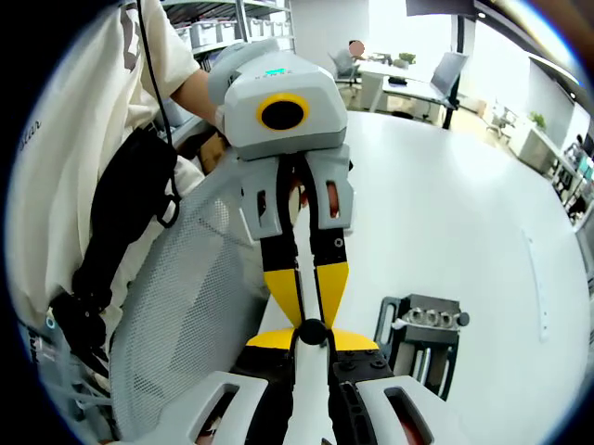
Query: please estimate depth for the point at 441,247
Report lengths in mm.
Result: 296
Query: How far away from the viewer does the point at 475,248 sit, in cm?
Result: 28.2
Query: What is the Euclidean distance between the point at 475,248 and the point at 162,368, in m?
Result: 0.552
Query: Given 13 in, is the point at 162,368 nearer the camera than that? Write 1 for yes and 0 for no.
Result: 1
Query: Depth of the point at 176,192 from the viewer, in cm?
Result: 21.1
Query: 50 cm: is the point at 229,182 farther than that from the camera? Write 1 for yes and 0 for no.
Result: 0
